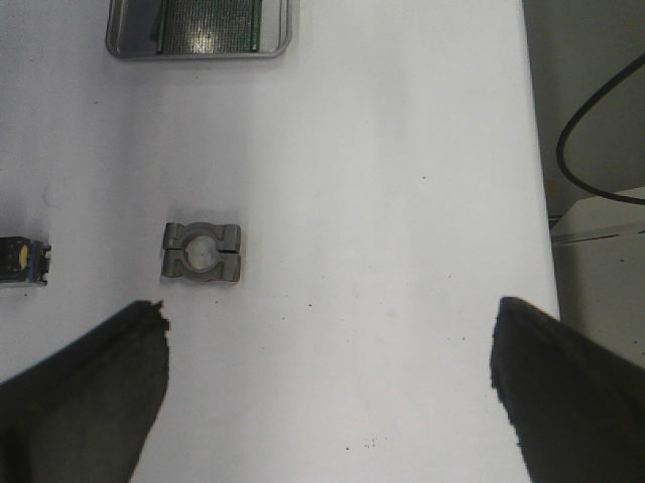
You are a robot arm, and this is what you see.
Edge to edge, the grey metal clamp block located at column 225, row 264 spans 5.0 centimeters.
The camera sees the silver metal tray located at column 146, row 29 at a depth of 39.5 centimeters.
